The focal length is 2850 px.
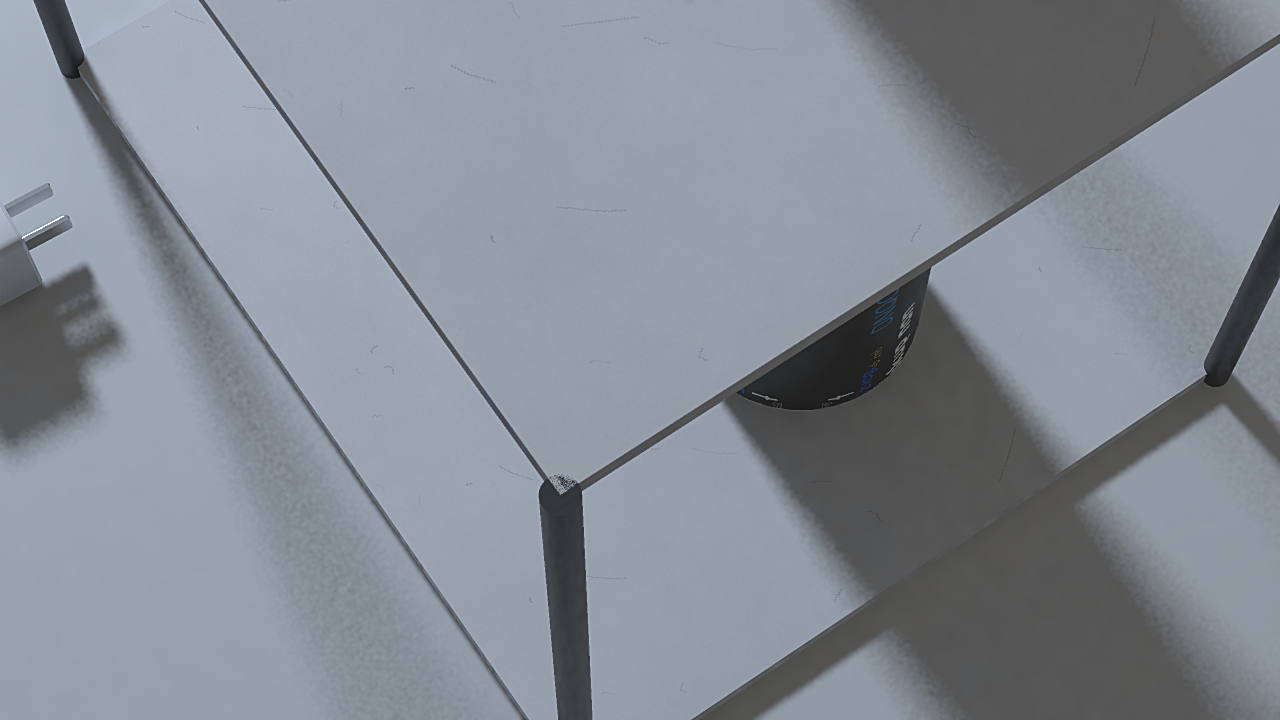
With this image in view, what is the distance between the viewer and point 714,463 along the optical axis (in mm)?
848

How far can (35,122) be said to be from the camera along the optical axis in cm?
89.8

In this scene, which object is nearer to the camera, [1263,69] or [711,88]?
[711,88]

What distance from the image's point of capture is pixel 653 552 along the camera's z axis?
0.838 m

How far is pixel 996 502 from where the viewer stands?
84.4 centimetres

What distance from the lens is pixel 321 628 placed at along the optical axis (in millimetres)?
834

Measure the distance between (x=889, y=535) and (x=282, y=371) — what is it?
7.48 inches

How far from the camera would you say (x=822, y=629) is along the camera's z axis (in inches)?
32.62

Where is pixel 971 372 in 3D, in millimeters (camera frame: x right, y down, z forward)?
(100, 4, 860)

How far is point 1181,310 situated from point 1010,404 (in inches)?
2.54

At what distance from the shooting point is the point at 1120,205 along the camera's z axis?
2.914 ft

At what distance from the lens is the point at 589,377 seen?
0.592 metres

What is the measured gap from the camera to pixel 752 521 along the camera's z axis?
84.1 cm

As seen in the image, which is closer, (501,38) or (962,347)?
(501,38)

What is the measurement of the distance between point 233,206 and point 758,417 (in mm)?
176

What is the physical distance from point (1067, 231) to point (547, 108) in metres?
0.303

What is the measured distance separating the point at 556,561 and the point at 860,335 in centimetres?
21.9

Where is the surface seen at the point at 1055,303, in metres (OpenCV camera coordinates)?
(0.127, -0.017, 0.869)

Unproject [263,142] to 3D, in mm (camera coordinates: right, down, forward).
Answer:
(-117, -68, 889)

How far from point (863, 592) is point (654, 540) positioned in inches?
2.48
